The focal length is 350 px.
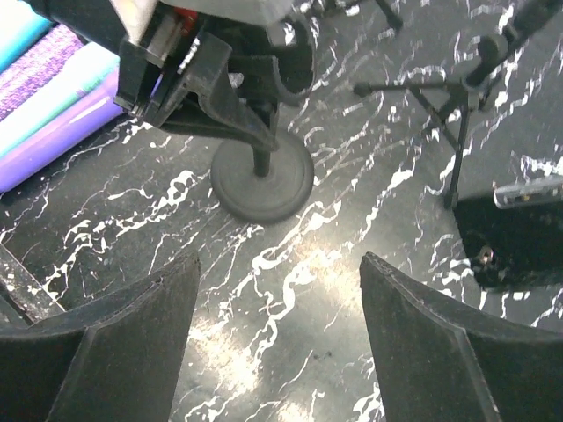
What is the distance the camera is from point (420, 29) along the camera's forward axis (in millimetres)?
434

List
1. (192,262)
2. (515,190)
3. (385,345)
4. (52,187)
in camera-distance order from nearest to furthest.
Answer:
1. (385,345)
2. (192,262)
3. (515,190)
4. (52,187)

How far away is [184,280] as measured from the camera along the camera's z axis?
125mm

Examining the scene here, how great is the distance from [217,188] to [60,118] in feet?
0.628

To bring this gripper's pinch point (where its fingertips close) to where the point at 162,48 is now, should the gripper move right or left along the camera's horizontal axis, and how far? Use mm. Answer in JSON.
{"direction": "left", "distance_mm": 43}

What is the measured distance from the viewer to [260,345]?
0.359 meters

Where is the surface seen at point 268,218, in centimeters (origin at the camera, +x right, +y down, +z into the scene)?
(-1.4, 0.4, 37.9)

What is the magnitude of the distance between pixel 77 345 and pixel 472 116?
0.460m

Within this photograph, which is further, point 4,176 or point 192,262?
point 4,176

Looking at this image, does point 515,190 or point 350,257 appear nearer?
point 515,190

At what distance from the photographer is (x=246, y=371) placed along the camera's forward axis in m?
0.354

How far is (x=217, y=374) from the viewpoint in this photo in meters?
0.354

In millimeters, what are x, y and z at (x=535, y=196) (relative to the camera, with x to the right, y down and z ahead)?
(209, -15, 281)

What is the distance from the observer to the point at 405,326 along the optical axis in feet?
0.308

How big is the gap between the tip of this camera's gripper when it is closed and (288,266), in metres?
0.229

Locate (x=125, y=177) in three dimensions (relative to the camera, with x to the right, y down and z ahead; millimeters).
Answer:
(-181, -43, 398)

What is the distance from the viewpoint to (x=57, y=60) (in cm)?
39.8

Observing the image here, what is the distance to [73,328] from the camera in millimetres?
68

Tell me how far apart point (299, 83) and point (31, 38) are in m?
0.412

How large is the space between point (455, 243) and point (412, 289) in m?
0.318

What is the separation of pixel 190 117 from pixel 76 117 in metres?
0.258

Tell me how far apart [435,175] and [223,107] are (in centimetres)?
31.0

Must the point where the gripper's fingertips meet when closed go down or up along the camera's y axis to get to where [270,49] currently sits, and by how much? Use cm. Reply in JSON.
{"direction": "up", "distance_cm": 10.8}

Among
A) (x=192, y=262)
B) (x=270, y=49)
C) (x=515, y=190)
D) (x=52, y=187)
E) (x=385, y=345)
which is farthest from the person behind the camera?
(x=52, y=187)

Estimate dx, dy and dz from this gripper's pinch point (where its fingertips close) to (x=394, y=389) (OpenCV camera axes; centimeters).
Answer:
(3.5, 3.3, -4.6)

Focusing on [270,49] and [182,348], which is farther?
[270,49]

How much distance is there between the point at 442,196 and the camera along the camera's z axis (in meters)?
0.390
